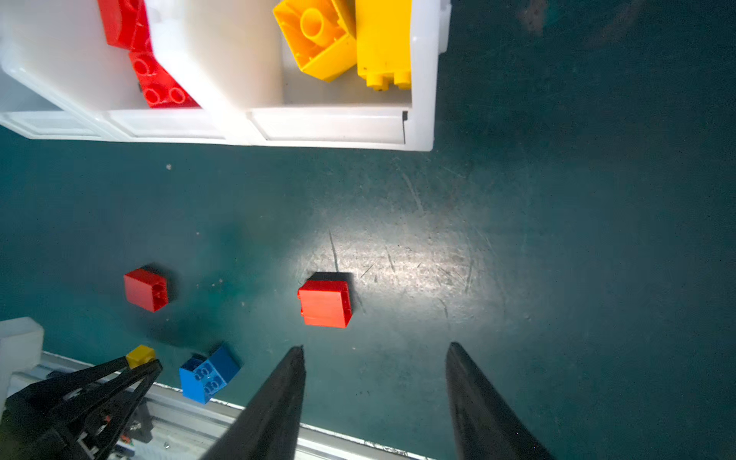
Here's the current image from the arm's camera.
### For the spot at (x=335, y=380) and the spot at (x=241, y=384), which is farther from the camera?
the spot at (x=241, y=384)

### Estimate how far the spot at (x=628, y=357) lies from the spot at (x=577, y=350) in the physical scene.
1.1 inches

### Could you work out the distance between the spot at (x=148, y=259) and the spot at (x=335, y=380)?
9.1 inches

### For the spot at (x=85, y=351) and the spot at (x=112, y=171), whose distance to the camera is larger?
the spot at (x=85, y=351)

